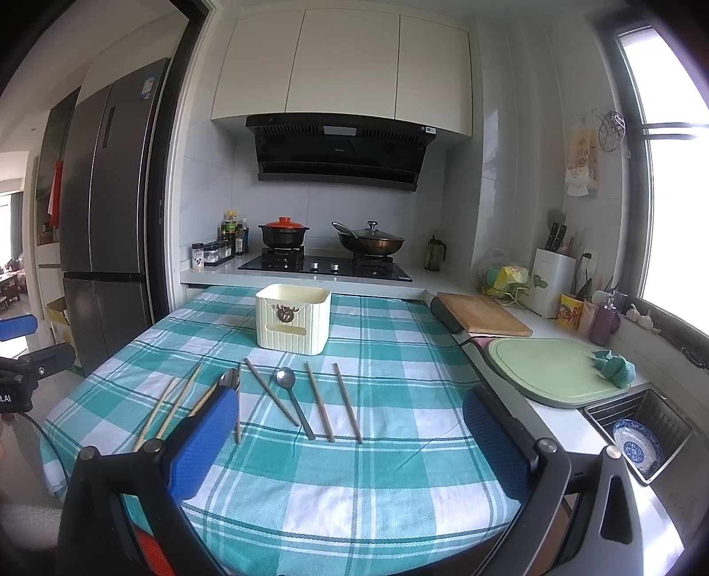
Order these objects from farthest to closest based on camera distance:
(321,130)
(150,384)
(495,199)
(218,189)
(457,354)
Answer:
(218,189)
(321,130)
(495,199)
(457,354)
(150,384)

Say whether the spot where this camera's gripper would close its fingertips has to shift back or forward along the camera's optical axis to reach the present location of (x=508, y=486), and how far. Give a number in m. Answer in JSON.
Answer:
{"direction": "back", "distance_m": 0.067}

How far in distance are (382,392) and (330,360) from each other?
0.149 m

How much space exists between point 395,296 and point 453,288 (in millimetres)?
273

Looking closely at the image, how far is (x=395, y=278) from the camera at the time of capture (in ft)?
3.796

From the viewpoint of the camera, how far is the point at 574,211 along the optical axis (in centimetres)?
76.9

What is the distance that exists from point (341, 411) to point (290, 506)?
203mm

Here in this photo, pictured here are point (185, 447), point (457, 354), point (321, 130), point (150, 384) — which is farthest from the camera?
point (321, 130)

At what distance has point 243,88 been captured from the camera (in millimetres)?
912

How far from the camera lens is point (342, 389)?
1.624 ft

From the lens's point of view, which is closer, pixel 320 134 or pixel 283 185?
pixel 320 134

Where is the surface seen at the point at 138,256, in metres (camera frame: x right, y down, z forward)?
(-0.914, -0.217, 0.906)

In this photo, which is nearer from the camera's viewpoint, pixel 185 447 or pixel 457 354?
pixel 185 447

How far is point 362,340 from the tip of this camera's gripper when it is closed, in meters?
0.571

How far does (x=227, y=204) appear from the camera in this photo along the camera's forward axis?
1.398 meters

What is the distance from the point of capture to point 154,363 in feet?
1.568

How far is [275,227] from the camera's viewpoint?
117.9 cm

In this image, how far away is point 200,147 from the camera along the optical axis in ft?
3.105

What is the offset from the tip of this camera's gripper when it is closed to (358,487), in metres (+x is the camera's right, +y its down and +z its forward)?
(0.010, 0.192, 0.161)

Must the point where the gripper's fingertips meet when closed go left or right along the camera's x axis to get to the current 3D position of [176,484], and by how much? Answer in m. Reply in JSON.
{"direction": "left", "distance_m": 0.053}

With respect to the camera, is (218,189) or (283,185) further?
(283,185)

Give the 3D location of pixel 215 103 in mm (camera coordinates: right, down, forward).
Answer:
(-648, -982, 926)

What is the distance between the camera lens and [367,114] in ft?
3.240

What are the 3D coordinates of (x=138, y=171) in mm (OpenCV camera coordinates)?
(-893, -570, 787)

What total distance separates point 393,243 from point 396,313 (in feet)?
1.422

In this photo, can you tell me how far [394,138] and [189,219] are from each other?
1027 mm

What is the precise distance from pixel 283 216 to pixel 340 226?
634 millimetres
